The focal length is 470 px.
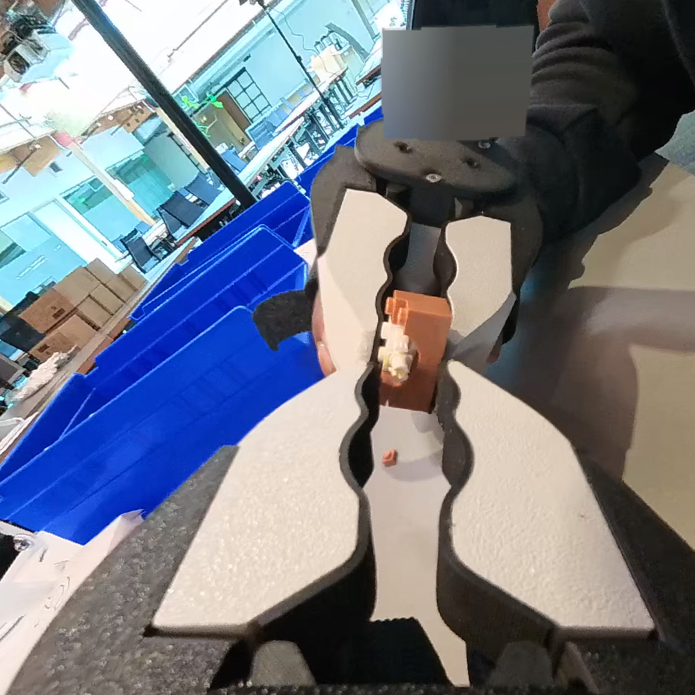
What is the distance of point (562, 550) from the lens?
0.065 meters

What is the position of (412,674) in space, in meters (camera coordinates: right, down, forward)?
(0.026, 0.126, 0.163)

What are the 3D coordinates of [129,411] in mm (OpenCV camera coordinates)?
(-155, 52, 367)

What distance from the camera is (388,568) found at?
21.8 centimetres

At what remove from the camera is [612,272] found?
276mm

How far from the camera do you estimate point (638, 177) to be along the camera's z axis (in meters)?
0.333

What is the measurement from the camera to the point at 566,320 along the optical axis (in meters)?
0.271

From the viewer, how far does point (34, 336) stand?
278.8cm

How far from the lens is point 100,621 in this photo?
63 millimetres

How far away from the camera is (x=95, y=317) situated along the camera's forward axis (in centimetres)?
270.1

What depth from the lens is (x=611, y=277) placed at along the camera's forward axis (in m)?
0.273

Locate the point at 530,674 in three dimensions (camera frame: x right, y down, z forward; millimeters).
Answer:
(22, 39, 49)
